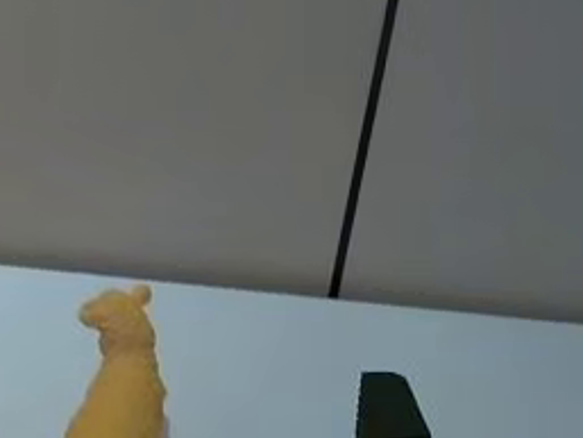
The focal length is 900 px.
Looking at pixel (375, 51) and pixel (404, 255), what sits nearer the lens is pixel (375, 51).
Along the camera's viewing axis, pixel (62, 123) is 36.3 centimetres out.
From the viewpoint of this photo, pixel (450, 207) is 38.8 centimetres away.
The z-distance from the camera to pixel (472, 278) is 41.2 centimetres.
The direct distance between pixel (404, 255) and pixel (472, 278) works out to 3.3 centimetres.
